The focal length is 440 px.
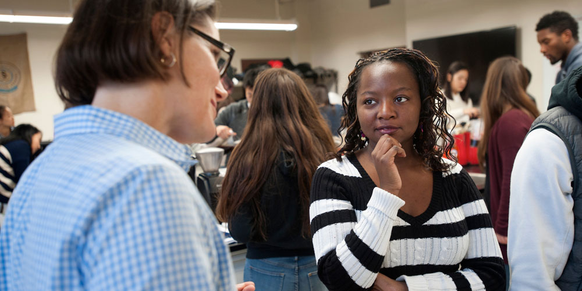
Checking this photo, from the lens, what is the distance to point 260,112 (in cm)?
188

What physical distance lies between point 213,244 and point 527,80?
261 cm

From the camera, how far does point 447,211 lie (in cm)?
117

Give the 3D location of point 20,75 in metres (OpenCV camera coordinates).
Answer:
(-4.20, -1.09, 6.83)

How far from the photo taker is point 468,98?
15.9 feet

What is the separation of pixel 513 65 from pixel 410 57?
1.71 m

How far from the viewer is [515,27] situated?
213 inches

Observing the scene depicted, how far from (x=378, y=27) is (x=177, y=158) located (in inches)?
307

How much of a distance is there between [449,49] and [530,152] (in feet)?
18.1

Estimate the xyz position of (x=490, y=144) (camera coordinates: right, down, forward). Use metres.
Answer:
(1.18, -0.01, 2.60)

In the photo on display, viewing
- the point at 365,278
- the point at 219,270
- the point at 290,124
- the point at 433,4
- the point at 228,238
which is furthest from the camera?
the point at 433,4

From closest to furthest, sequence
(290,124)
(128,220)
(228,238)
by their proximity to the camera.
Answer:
(128,220) < (290,124) < (228,238)

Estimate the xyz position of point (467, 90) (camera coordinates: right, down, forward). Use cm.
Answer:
(191, -60, 477)

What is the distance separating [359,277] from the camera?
1073 millimetres

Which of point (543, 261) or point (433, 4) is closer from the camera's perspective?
point (543, 261)

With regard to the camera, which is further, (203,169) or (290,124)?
(203,169)

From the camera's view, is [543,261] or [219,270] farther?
[543,261]

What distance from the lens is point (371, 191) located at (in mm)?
1179

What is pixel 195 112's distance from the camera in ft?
2.40

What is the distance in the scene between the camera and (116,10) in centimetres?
66

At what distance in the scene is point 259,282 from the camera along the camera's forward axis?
1819 mm

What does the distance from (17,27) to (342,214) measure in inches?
291

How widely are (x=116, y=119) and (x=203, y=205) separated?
0.59 feet
